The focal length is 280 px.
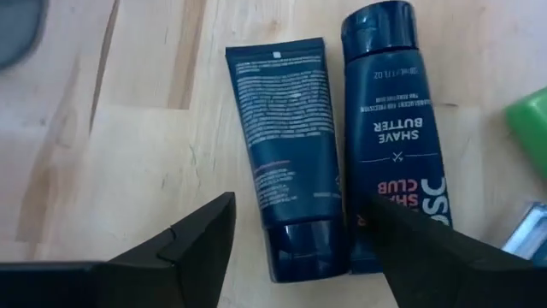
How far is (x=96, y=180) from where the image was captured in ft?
0.400

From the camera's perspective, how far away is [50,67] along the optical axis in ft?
0.434

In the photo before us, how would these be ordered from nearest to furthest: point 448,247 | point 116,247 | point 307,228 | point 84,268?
point 84,268, point 448,247, point 307,228, point 116,247

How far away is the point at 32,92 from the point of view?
0.130 meters

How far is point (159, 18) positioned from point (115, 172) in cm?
7.8

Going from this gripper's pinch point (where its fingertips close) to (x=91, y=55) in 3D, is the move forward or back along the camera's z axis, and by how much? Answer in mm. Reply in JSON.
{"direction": "forward", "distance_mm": 23}

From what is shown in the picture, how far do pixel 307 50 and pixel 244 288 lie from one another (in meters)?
0.107

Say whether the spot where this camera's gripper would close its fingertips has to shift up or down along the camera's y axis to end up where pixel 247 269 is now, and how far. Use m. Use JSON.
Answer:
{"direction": "down", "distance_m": 0.027}

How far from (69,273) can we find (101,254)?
0.098 meters

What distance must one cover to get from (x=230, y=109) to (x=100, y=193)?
0.068m

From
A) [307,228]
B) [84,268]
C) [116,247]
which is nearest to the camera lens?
[84,268]

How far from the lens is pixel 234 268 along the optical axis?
0.114m

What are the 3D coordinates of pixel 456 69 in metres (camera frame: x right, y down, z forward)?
(0.084, -0.040, 0.127)

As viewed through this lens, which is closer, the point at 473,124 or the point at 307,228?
the point at 307,228

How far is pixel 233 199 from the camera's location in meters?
0.103

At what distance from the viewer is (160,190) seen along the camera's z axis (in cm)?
12.0

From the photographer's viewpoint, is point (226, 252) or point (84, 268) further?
point (226, 252)

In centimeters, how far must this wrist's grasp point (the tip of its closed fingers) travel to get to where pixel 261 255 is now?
2.7

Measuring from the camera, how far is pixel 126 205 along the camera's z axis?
0.393 feet

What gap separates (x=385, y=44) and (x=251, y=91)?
0.054 metres

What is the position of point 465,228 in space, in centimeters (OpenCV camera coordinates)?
(7.9, 3.0, 11.4)

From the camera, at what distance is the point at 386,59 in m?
0.102

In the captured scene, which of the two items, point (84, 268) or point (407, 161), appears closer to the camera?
point (84, 268)

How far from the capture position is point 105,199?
0.120 m

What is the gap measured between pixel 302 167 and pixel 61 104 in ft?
0.387

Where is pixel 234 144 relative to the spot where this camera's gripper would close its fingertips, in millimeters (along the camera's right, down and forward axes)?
(-28, -25, 14)

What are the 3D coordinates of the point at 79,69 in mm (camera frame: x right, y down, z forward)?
(-95, -42, 132)
